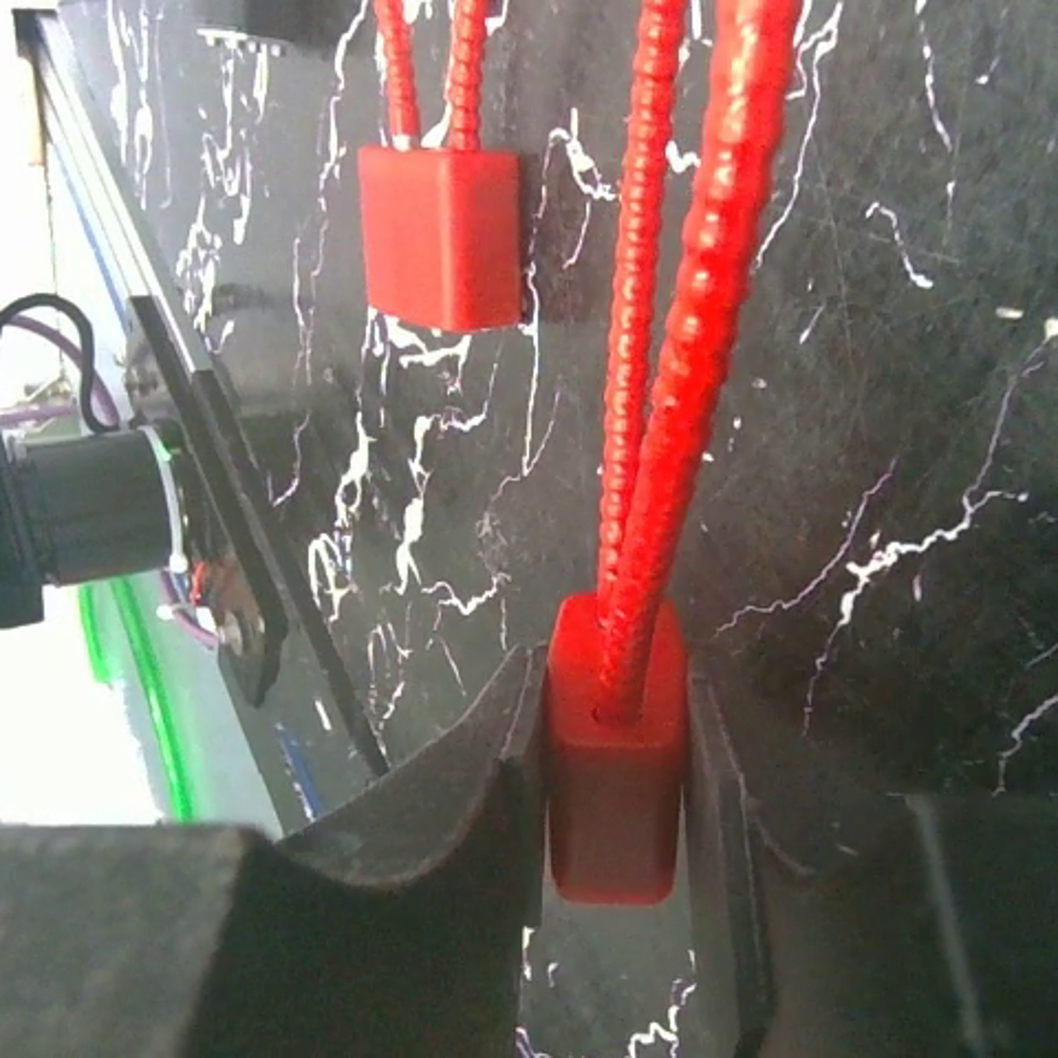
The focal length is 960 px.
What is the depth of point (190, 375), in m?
0.405
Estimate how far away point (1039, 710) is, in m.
0.110
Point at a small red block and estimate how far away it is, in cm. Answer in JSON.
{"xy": [437, 192], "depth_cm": 16.5}
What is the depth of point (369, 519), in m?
0.269
